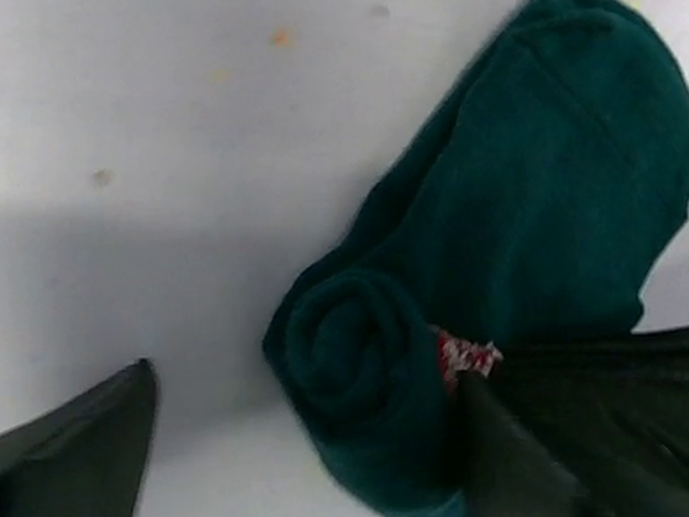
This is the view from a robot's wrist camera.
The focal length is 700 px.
Prompt: I need to know if point (229, 432) is closer than 36 centimetres to the camera. Return JSON.
Response: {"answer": true}

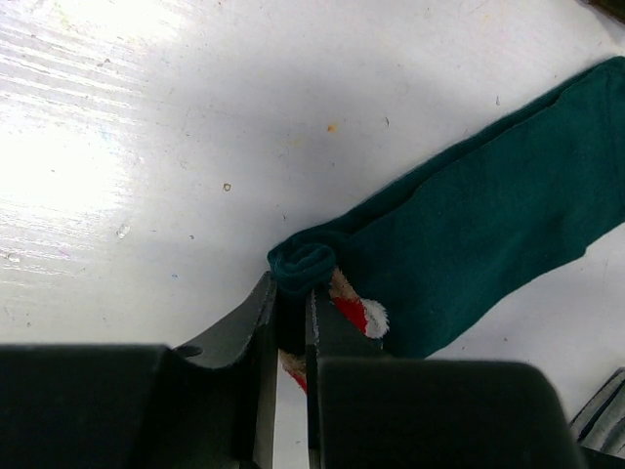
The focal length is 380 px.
Prompt: I need to know if point (556, 40) is closer than 8 centimetres to the camera. Return JSON.
Response: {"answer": false}

